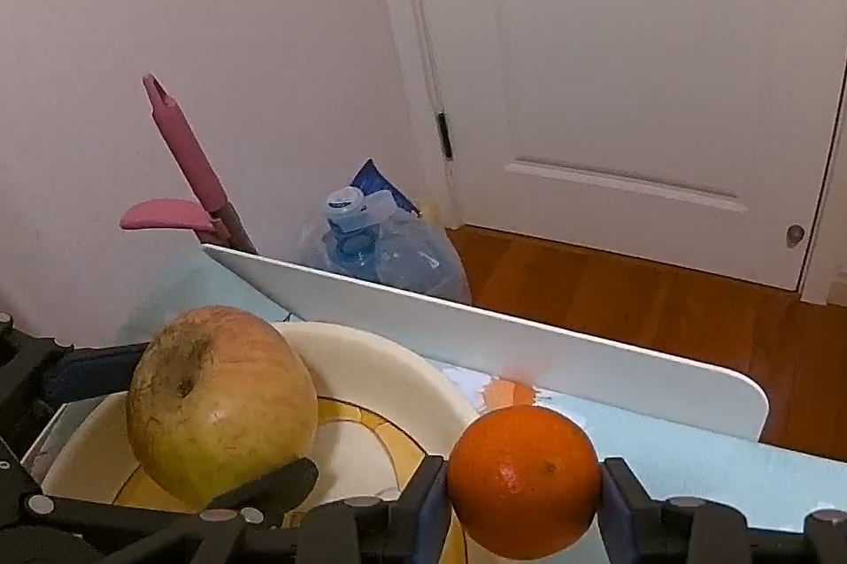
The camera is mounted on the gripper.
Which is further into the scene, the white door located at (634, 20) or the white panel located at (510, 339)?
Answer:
The white door.
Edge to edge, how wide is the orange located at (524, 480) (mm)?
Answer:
30 mm, roughly.
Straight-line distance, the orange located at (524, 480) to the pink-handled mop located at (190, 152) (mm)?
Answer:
approx 396 mm
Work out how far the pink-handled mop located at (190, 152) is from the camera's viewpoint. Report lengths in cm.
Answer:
The camera is 40.9 cm from the pink-handled mop located at (190, 152).
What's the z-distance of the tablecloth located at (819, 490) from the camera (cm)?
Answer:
22.5 cm from the camera.
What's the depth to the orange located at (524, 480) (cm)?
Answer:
About 12.3 cm from the camera.
